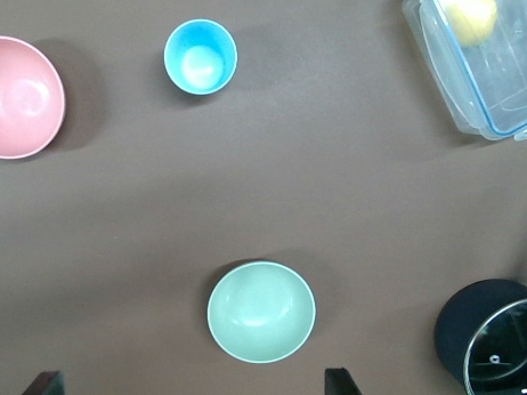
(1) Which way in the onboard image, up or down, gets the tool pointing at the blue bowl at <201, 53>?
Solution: up
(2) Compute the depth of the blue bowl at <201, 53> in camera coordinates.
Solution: ~529 mm
